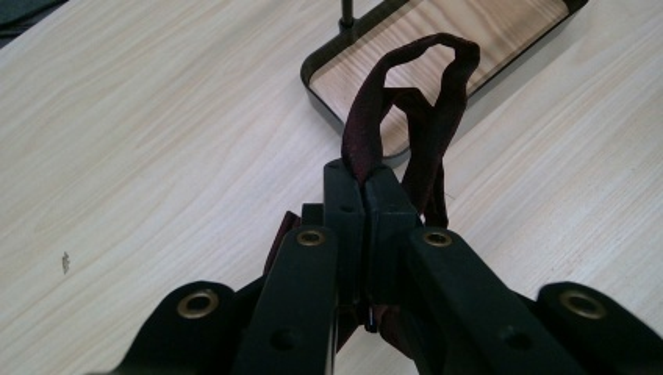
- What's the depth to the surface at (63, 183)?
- Maybe 27cm.
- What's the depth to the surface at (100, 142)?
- Maybe 28cm.
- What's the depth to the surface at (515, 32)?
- Maybe 25cm.
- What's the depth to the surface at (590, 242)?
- Maybe 22cm.
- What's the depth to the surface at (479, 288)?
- Maybe 6cm.
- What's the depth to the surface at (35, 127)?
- Maybe 29cm.
